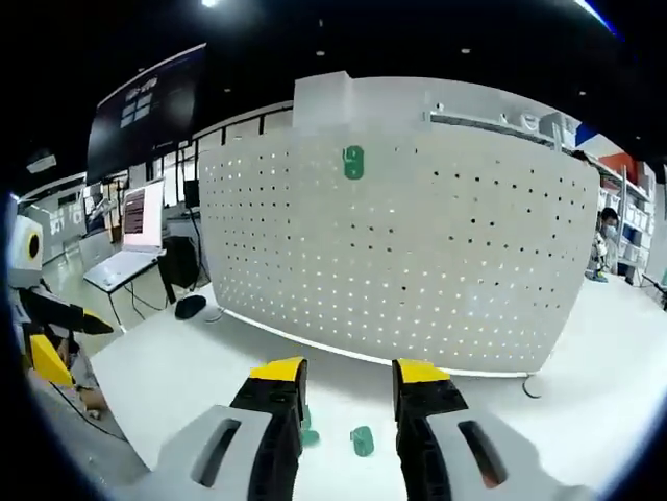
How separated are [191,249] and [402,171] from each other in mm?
2721

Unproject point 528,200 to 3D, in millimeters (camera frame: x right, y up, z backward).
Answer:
(227, 70, -199)

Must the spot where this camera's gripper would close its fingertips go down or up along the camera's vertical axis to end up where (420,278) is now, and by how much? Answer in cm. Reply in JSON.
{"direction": "up", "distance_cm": 2.7}

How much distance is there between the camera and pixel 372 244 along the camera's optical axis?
291mm

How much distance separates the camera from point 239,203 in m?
0.348

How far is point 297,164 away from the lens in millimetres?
289

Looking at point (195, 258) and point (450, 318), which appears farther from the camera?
point (195, 258)

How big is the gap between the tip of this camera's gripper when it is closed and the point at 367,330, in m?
0.220

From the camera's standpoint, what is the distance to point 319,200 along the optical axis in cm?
29.6

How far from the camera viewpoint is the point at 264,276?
377mm

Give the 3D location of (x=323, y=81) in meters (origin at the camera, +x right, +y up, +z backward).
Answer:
(-0.312, 2.331, -2.253)

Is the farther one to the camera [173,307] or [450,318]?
[173,307]

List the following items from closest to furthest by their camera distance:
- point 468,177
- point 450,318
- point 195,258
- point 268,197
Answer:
point 468,177 → point 450,318 → point 268,197 → point 195,258

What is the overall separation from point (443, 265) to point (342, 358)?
0.235 metres

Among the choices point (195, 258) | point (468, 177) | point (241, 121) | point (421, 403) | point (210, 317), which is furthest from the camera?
point (241, 121)

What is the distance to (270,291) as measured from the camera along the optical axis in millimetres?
384

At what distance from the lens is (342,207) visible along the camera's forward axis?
0.288 m

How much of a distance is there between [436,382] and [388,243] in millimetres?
220

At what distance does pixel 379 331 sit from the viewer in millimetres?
331

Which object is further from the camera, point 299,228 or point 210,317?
point 210,317

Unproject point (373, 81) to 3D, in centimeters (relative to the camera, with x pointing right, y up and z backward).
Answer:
(34.5, 227.2, -219.3)

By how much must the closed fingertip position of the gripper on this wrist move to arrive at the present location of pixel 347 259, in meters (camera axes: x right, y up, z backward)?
(-0.010, 0.052, -0.182)

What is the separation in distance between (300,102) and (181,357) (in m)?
3.107

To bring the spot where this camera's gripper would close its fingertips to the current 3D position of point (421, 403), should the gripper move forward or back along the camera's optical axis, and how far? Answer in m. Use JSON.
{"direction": "back", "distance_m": 0.065}

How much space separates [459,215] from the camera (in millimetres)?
241

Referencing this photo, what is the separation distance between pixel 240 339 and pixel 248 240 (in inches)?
7.94

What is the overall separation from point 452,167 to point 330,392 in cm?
35.1
